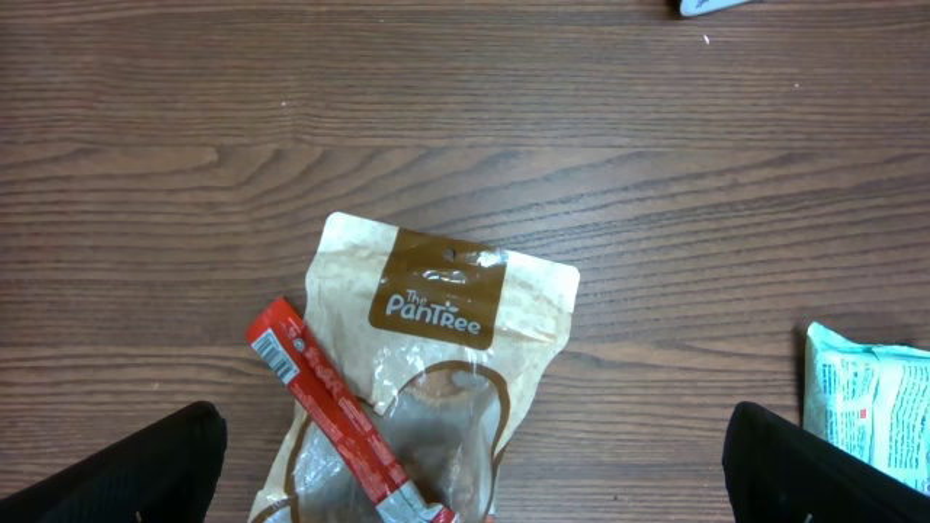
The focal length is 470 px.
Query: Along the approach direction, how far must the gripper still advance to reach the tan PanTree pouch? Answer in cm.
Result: ~15 centimeters
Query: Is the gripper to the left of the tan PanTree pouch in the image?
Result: No
